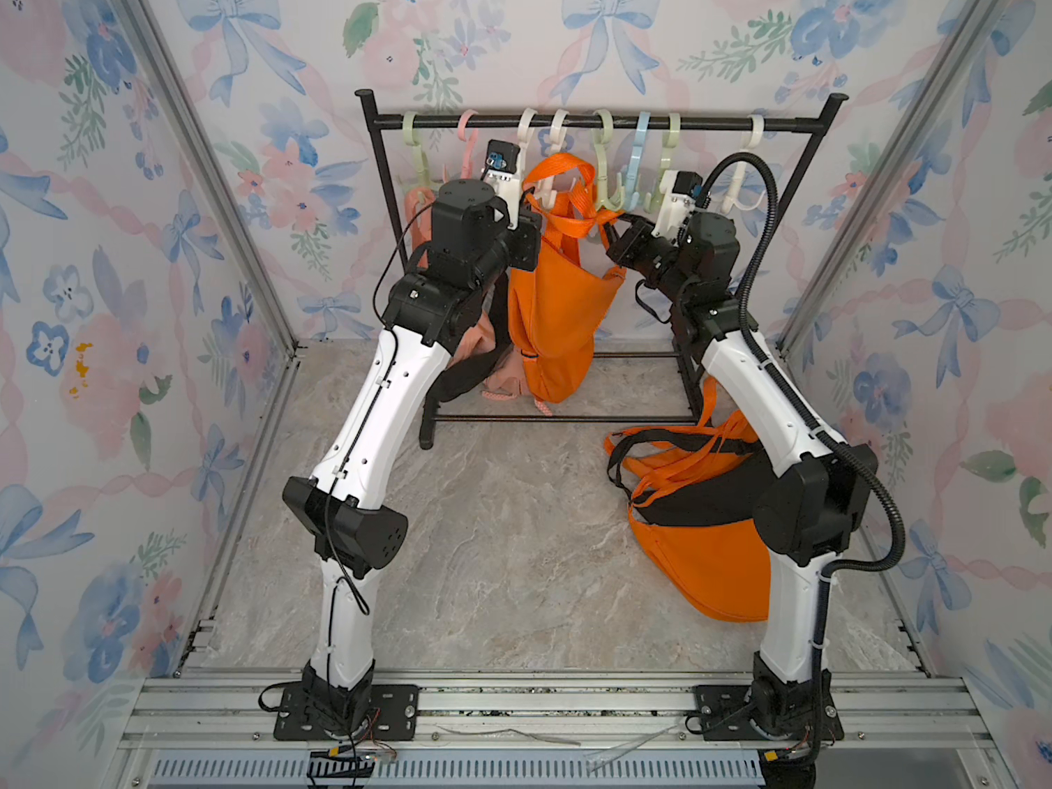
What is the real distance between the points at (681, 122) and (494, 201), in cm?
34.6
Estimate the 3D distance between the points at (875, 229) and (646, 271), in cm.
58.5
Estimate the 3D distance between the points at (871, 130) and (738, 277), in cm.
33.0
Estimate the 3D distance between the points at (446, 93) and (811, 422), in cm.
74.0
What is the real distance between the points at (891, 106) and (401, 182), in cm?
81.4
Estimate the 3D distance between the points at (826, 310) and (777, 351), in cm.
14.6
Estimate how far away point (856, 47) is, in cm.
80.0
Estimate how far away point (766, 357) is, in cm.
61.0
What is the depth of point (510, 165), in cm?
57.9
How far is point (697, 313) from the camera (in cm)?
65.0
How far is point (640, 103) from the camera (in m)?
0.863
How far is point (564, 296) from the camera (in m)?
0.805
